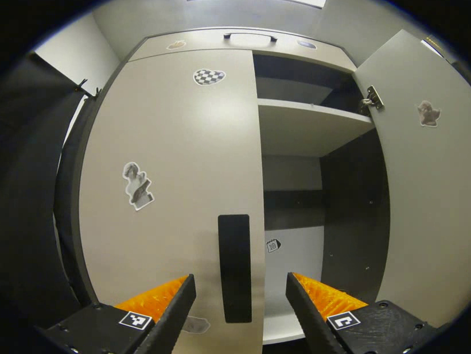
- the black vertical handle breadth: 3 centimeters
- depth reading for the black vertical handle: 16 centimeters
